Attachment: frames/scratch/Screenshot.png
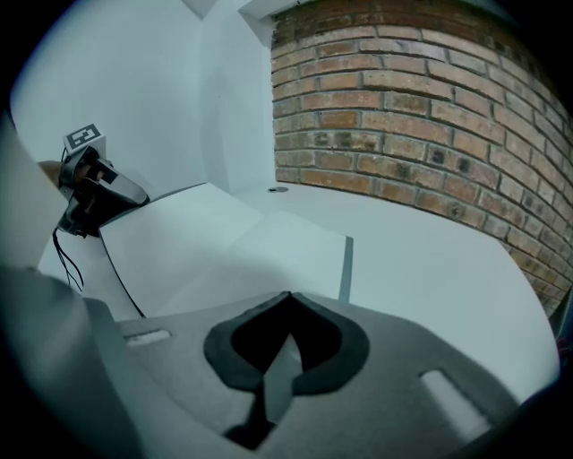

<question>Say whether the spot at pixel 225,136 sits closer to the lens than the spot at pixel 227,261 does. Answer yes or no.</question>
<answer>no</answer>
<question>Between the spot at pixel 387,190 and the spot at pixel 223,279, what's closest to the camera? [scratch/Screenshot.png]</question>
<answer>spot at pixel 223,279</answer>
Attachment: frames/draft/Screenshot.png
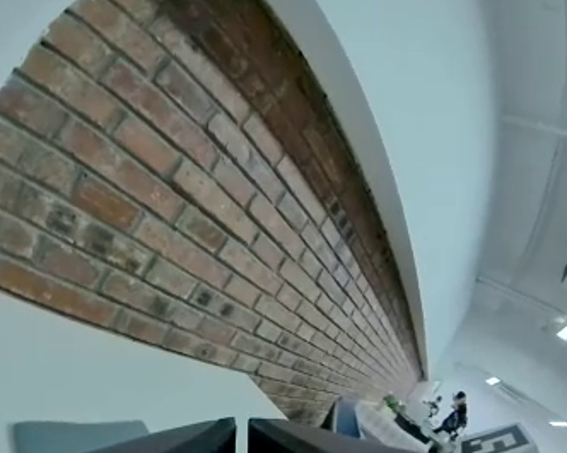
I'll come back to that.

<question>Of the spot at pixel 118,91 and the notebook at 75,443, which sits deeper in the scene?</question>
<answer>spot at pixel 118,91</answer>
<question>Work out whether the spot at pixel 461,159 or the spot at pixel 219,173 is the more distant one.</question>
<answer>spot at pixel 461,159</answer>
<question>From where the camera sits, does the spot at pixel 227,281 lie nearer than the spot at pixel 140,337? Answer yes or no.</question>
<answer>no</answer>
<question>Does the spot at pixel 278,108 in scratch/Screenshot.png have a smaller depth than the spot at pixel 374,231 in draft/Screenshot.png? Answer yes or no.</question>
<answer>yes</answer>
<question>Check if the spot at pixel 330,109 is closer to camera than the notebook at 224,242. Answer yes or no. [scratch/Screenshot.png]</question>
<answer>no</answer>
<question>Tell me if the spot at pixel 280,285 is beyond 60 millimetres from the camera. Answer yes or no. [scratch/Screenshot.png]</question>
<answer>yes</answer>
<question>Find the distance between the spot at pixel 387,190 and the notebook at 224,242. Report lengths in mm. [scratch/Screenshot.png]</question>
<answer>413</answer>
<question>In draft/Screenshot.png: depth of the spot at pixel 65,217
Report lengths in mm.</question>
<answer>327</answer>
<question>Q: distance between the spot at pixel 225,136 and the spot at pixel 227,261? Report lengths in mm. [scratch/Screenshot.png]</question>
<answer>363</answer>
